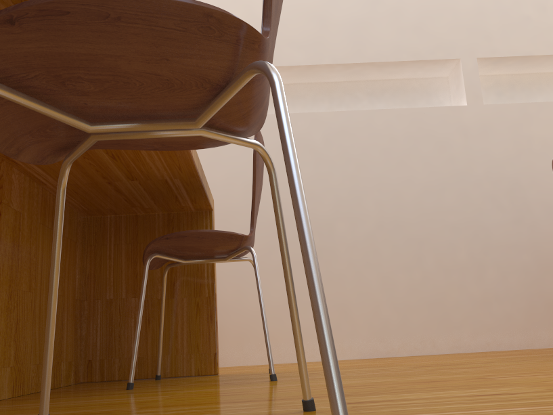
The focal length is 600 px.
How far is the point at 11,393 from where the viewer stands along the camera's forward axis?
1442mm

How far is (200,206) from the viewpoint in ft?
6.72

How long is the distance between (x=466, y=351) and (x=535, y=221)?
72 centimetres

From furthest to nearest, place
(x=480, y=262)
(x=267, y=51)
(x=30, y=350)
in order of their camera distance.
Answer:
(x=480, y=262), (x=30, y=350), (x=267, y=51)

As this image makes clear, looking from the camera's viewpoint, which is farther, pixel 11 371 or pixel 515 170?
pixel 515 170

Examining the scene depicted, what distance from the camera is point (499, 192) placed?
9.64 ft

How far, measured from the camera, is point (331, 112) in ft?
9.89

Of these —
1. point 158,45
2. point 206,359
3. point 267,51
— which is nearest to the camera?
point 158,45

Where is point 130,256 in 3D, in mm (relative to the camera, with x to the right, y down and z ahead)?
(-500, 167, 2067)

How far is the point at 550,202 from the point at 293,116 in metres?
1.33

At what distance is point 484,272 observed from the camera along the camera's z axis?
2849 mm

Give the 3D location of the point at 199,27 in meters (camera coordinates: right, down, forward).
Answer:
(-0.07, -0.16, 0.54)

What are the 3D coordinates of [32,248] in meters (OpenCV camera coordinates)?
(-0.65, 0.11, 1.61)

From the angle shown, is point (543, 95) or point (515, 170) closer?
point (515, 170)

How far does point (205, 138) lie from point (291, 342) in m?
2.12

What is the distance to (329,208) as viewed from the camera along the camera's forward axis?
2905 mm

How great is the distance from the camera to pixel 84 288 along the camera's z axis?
204 centimetres

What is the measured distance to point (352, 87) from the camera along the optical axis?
10.8ft

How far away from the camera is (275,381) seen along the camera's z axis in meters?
1.49

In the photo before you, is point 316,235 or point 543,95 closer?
point 316,235

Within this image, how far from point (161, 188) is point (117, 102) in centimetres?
116

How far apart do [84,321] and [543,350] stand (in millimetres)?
1855

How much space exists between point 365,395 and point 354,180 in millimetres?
1997
